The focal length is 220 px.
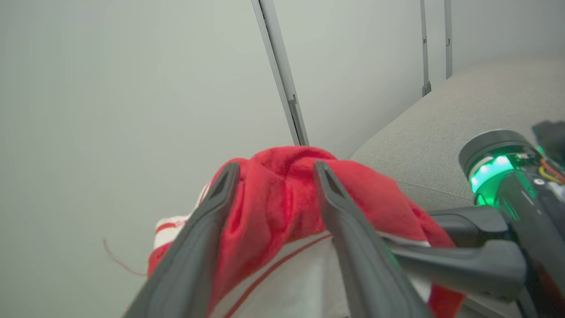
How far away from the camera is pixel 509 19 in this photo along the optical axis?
938 mm

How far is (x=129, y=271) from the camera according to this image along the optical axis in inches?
20.69

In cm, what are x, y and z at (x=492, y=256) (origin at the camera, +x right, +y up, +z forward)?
(9.2, -4.6, 8.9)

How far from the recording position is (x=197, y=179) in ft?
1.970

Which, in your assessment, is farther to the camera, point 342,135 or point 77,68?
point 342,135

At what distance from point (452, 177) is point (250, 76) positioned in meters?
0.560

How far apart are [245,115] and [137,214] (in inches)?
15.14

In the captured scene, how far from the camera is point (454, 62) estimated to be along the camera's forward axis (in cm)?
123.2

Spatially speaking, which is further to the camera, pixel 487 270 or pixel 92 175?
pixel 92 175

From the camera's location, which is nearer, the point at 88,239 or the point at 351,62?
the point at 88,239

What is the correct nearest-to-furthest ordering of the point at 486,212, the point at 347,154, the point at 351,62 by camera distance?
the point at 486,212 → the point at 351,62 → the point at 347,154

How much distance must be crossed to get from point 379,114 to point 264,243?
1176 mm

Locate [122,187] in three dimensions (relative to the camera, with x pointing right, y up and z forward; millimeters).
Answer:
(-372, -84, 493)

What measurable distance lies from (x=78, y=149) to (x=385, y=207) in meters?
0.578

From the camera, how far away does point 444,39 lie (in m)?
1.213

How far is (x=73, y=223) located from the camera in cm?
44.4

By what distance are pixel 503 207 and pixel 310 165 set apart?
103mm

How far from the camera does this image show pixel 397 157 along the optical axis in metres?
0.503

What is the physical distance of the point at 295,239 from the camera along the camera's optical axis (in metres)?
0.103

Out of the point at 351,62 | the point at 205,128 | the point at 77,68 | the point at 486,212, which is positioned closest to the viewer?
the point at 486,212

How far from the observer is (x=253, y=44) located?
0.642m

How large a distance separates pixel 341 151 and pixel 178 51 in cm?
74.9

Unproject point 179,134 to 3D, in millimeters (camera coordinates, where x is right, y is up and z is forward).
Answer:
(-264, 45, 553)
